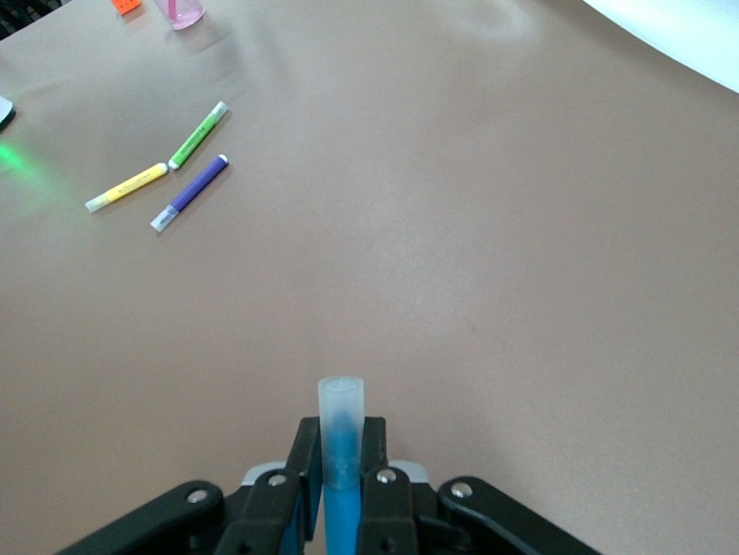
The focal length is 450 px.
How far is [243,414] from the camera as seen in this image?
15.09 inches

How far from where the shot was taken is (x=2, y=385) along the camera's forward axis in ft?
1.649

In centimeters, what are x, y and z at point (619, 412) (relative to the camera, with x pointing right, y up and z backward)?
(16.4, -8.8, -29.4)

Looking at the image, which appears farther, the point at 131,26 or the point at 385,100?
the point at 131,26

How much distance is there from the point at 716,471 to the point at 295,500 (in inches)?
10.81

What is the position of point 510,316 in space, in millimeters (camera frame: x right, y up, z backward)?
(110, -29, -355)

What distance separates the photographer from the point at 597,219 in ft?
1.244

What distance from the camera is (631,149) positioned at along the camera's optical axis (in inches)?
16.04

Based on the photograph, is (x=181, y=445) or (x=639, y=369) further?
(x=181, y=445)

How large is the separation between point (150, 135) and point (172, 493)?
0.735m

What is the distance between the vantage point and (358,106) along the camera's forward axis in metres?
0.579

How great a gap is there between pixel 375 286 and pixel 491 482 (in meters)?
0.190

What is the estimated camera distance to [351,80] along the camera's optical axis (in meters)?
0.619

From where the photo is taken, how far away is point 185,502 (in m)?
0.106

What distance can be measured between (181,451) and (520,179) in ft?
1.292

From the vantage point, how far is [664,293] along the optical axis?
32.7 cm

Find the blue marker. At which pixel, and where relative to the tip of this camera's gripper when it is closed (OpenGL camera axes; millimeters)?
(340,452), offset (0, 3, 18)

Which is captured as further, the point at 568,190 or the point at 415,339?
the point at 568,190
